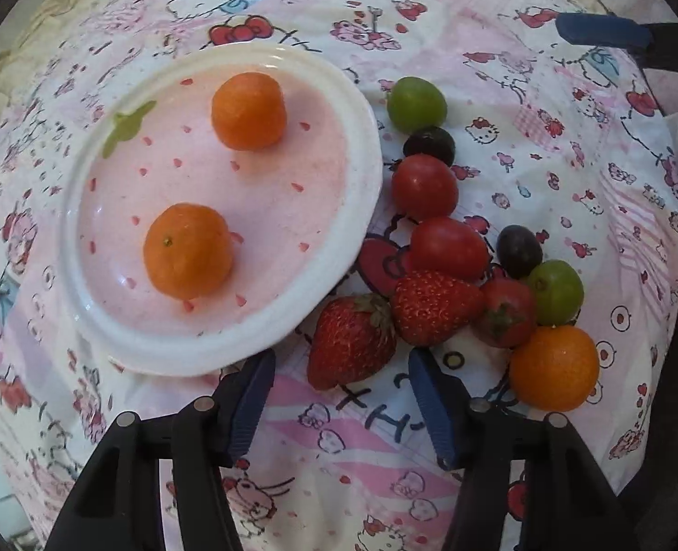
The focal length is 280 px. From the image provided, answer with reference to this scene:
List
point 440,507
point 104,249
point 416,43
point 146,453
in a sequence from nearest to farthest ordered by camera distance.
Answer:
point 146,453 < point 440,507 < point 104,249 < point 416,43

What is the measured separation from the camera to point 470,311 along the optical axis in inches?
3.70

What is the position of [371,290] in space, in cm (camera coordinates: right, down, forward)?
(1.5, 0.7, 12.7)

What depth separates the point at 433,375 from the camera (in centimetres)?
9.0

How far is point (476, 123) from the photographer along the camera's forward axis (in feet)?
0.45

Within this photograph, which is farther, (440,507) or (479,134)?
(479,134)

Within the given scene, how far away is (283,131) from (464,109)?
107 millimetres

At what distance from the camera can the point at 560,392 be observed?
0.250 feet

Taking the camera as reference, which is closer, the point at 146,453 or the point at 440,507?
the point at 146,453

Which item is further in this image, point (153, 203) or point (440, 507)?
point (153, 203)

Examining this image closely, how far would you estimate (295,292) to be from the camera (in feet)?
0.36

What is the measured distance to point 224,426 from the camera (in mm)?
68

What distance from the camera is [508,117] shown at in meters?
0.13

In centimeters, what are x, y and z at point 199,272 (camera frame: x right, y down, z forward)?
(-5.8, -0.1, 10.7)

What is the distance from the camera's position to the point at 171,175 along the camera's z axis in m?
0.14

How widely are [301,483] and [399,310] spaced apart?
0.305ft

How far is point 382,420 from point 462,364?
0.04 m

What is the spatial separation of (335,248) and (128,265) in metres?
0.12

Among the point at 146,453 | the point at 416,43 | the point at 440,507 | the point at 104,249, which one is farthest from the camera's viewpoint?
the point at 416,43

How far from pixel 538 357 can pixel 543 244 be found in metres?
0.07

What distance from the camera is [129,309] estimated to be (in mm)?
119

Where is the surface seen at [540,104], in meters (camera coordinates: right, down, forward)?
(0.134, -0.115, 0.127)

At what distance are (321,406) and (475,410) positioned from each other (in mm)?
71
